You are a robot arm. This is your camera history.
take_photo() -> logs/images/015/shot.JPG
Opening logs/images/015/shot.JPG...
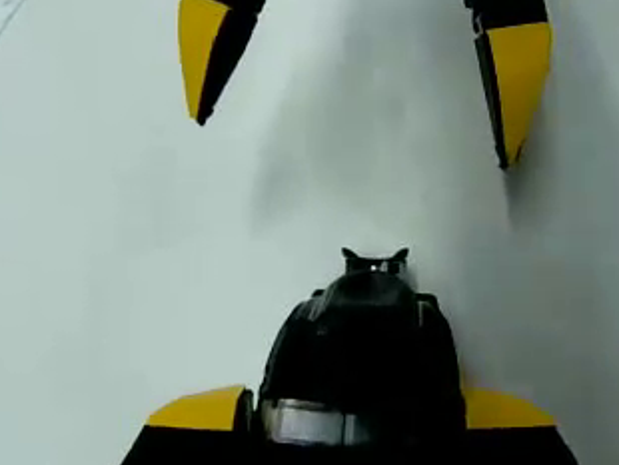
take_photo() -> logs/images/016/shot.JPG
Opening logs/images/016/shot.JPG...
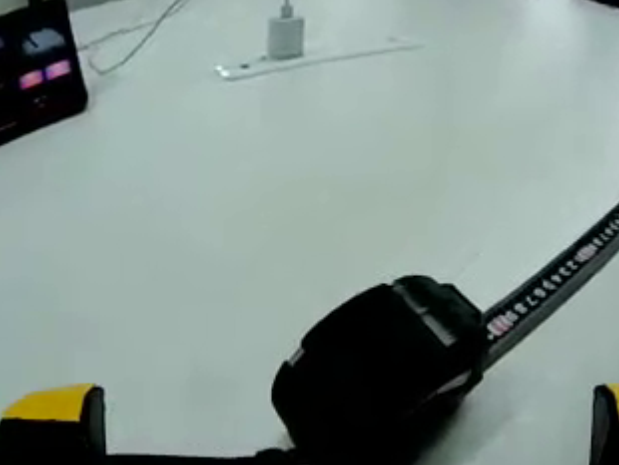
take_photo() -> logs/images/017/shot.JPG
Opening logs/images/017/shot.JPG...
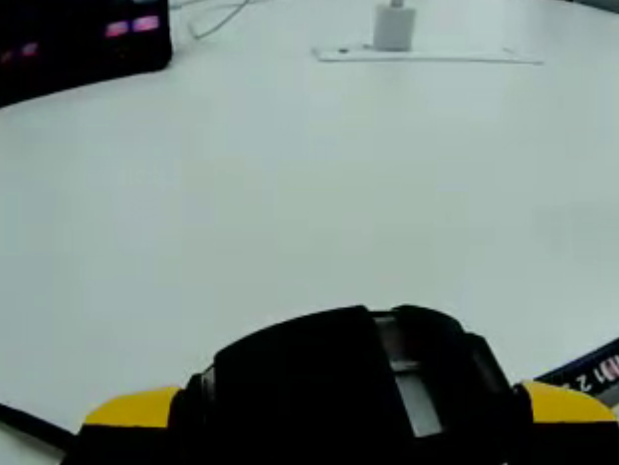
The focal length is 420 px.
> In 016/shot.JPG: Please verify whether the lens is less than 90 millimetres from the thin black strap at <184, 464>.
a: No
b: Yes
a
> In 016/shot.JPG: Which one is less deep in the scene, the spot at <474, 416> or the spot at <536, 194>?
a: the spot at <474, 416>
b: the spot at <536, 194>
a
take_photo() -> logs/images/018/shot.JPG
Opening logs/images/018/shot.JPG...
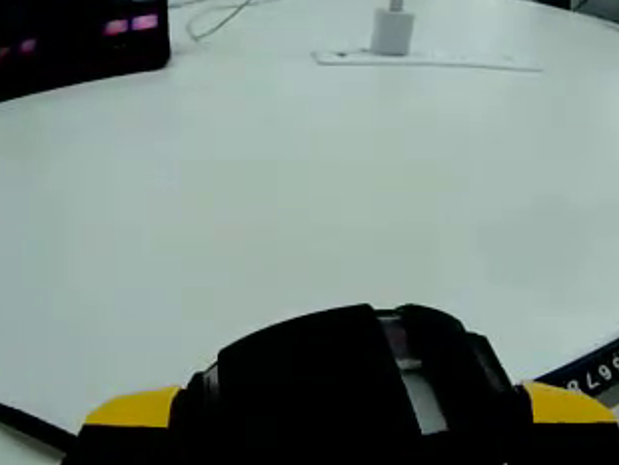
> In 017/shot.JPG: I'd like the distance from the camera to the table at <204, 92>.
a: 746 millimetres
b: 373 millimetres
b
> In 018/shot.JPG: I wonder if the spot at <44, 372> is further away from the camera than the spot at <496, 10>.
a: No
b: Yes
a
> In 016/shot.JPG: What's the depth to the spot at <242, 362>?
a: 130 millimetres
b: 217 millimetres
b
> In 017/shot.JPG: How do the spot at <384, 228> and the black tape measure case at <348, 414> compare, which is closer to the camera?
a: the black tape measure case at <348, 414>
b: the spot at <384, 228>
a
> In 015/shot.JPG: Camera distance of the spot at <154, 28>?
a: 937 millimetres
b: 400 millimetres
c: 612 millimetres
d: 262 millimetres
d
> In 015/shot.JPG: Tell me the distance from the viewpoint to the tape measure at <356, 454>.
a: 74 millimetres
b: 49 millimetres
a
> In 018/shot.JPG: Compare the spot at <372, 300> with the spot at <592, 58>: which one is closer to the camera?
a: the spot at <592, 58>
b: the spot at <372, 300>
b
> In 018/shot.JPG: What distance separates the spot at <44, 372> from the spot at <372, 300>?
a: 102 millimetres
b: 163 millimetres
b
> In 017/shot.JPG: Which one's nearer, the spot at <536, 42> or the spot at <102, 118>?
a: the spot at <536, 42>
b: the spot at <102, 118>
b
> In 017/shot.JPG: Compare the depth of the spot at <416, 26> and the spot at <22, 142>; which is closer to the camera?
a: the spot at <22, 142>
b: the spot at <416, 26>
a
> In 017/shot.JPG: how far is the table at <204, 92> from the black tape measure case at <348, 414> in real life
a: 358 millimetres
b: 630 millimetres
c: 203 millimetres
a
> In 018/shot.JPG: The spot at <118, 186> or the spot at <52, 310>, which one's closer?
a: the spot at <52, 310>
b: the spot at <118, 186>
a
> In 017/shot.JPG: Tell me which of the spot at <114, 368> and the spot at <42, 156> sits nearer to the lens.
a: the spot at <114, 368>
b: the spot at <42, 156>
a
